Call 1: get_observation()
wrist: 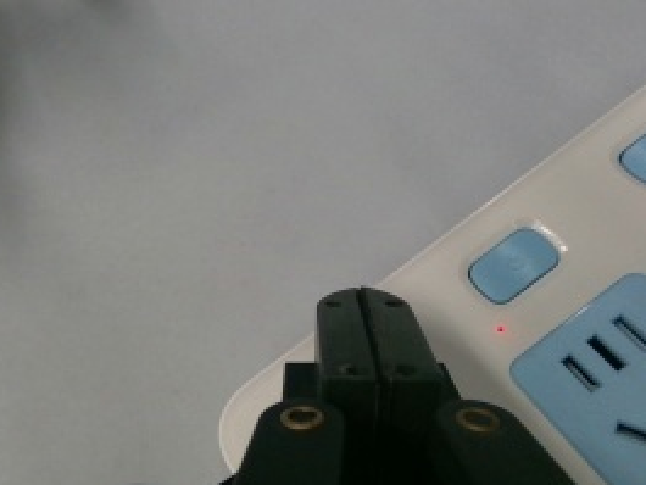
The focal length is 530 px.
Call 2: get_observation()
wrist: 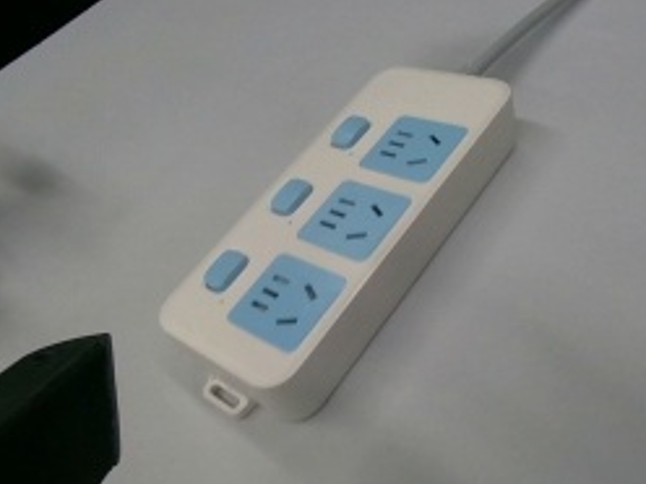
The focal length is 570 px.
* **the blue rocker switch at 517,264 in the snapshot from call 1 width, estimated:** 1.0 cm.
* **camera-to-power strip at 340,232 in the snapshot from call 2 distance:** 21.5 cm.
